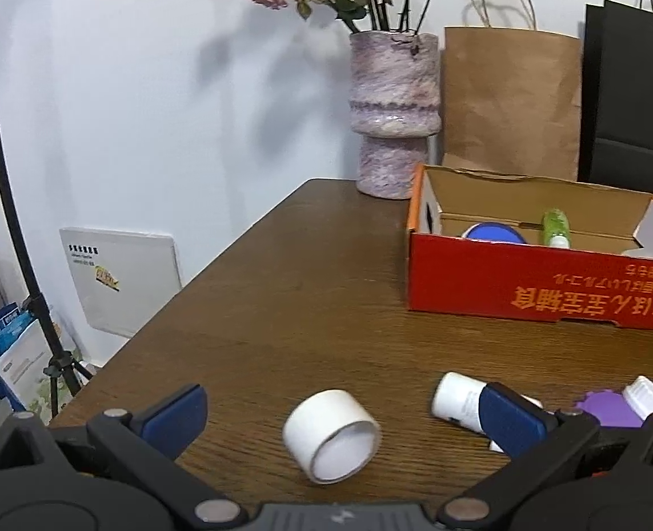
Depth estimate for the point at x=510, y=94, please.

Depth: 52.6 cm.

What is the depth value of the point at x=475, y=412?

About 21.5 cm from the camera.

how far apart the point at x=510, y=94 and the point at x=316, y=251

Around 35.9 cm, point to point.

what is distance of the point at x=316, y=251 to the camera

Maybe 45.4 cm.

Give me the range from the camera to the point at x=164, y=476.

Estimated at 6.7 cm.

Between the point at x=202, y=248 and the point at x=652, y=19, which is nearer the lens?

Should be the point at x=652, y=19.

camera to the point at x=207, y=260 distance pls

Maybe 91.1 cm.

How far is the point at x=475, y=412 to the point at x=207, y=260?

About 78.1 cm.

